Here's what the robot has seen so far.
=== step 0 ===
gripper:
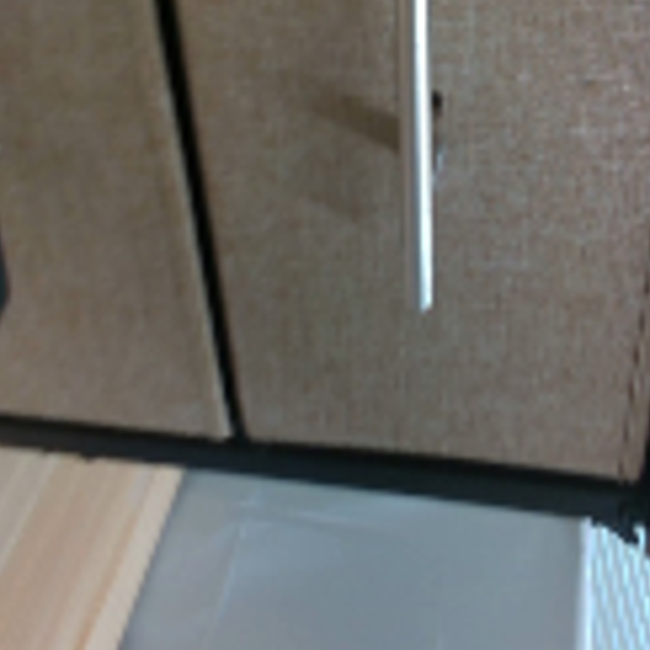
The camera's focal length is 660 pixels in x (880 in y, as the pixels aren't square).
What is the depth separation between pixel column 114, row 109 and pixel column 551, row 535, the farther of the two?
47.1 cm.
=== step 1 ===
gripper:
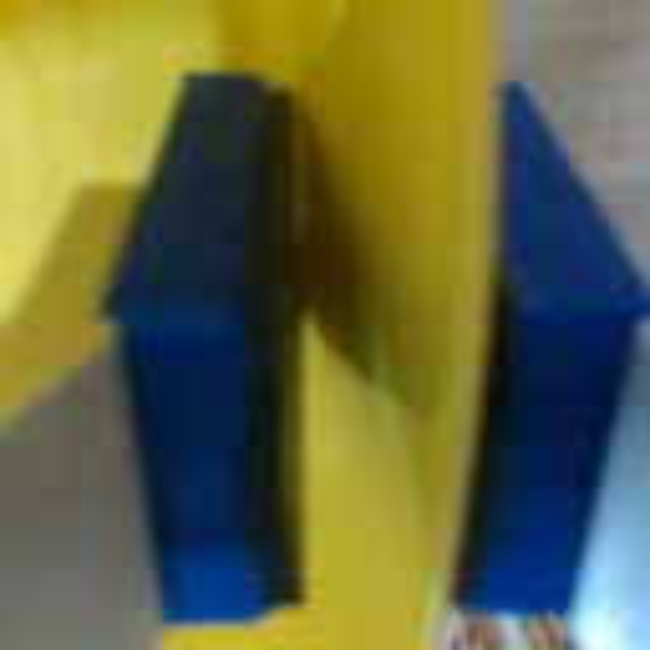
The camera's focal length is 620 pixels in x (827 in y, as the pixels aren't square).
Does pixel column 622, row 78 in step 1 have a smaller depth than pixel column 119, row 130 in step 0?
Yep.
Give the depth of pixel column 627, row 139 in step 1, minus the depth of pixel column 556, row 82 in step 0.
-16.4 cm.
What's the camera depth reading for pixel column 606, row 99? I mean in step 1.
8.5 cm.
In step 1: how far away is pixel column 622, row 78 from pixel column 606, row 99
0.3 cm.
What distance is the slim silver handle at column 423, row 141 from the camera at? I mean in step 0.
25.4 cm.
